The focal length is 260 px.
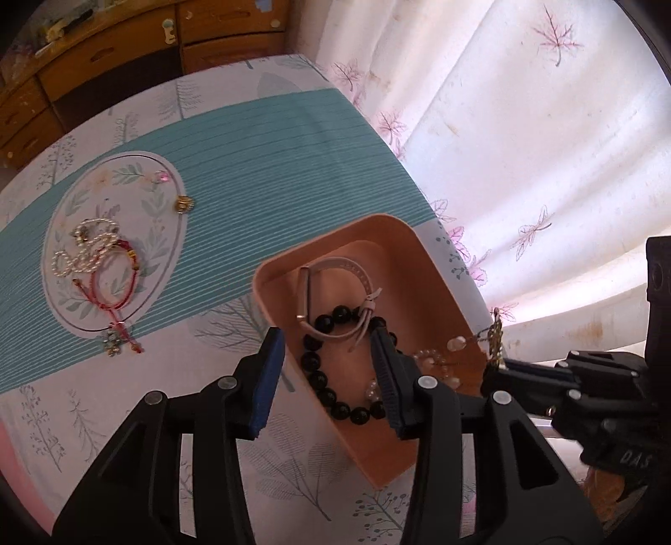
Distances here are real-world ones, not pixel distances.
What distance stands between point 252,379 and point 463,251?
448 mm

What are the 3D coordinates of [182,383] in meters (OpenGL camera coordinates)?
(-0.112, -0.092, -0.158)

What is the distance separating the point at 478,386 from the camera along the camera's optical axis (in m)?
0.173

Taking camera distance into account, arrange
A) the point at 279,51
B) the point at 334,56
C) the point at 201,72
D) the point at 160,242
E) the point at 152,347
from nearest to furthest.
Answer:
1. the point at 152,347
2. the point at 160,242
3. the point at 201,72
4. the point at 334,56
5. the point at 279,51

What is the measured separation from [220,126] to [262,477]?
34.4cm

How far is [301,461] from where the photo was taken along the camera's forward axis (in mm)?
157

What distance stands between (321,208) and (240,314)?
11.7cm

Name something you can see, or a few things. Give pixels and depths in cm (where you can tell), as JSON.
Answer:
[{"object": "pearl strand", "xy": [86, 247]}, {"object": "table", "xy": [319, 176], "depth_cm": 24.3}, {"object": "black bead bracelet", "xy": [331, 394]}, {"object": "red cord bracelet", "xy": [113, 285]}, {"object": "peach tray", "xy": [428, 268], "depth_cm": 19.2}, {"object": "pink watch", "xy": [336, 268], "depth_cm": 21.1}]

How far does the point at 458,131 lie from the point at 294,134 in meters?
0.206

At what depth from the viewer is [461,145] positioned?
28.1 centimetres

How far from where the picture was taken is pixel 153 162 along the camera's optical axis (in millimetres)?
210

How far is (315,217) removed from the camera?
0.227m

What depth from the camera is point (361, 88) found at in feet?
1.379

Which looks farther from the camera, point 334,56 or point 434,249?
point 334,56

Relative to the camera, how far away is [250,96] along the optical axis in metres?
0.266

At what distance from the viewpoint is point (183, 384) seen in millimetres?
158

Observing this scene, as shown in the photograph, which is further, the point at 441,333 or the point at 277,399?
the point at 441,333

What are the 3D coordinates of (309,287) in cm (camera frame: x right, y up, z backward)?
(-1.5, -1.8, -19.1)
